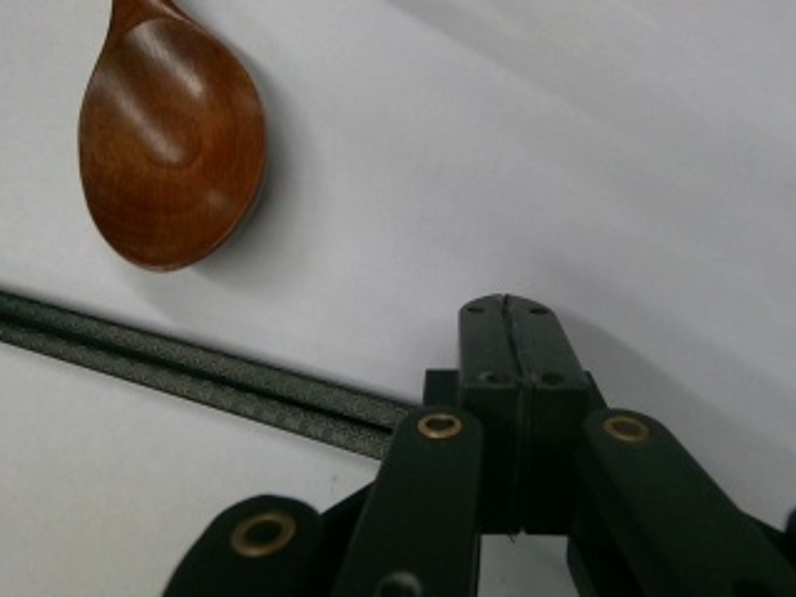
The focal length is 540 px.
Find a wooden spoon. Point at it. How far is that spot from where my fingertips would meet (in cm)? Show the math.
Where the fingertips would meet: pixel (490, 330), depth ≈ 11.2 cm
Wooden spoon: pixel (170, 125), depth ≈ 12.4 cm
Forward = object depth - fingertip depth = 12.4 - 11.2 = 1.2 cm
Right of the fingertips ≈ -7.3 cm
Down from the fingertips ≈ -4.7 cm
Straight-line distance = √(forward² + right² + down²) = √(1.2² + (-7.3)² + (-4.7)²) = 8.8 cm
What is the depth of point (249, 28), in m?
0.135
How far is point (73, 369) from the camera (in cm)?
11.4
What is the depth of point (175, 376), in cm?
11.3
